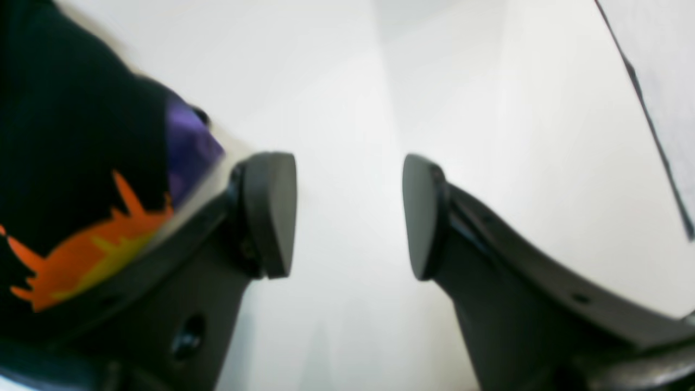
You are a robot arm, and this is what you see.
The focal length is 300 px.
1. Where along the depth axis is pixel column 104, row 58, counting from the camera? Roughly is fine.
~19 centimeters
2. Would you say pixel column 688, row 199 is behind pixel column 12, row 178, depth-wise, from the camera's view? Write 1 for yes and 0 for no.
1
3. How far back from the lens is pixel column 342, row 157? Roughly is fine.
~23 centimeters
